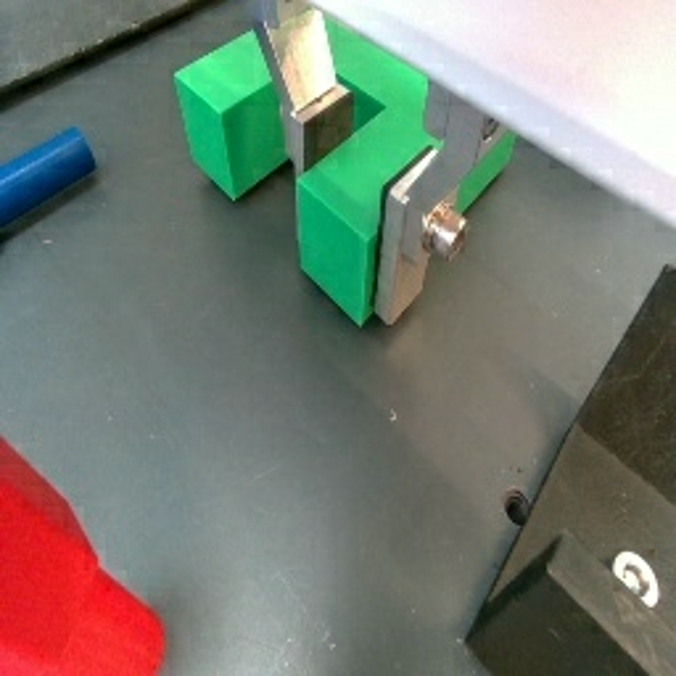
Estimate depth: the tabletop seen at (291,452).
approx. 0.124 m
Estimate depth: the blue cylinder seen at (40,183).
approx. 0.166 m
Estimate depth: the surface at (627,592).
approx. 0.061 m
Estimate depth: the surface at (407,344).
approx. 0.142 m
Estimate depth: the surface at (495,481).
approx. 0.120 m
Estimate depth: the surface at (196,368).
approx. 0.138 m
